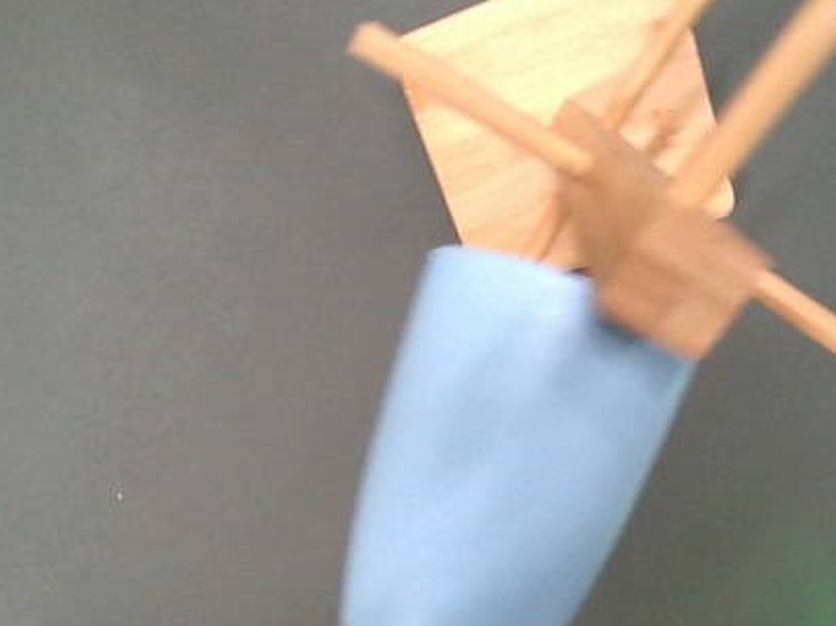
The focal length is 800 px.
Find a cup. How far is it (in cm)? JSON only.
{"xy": [526, 416], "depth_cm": 18.6}
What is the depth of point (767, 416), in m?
0.528
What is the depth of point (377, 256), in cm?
51.0
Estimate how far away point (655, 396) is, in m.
0.187
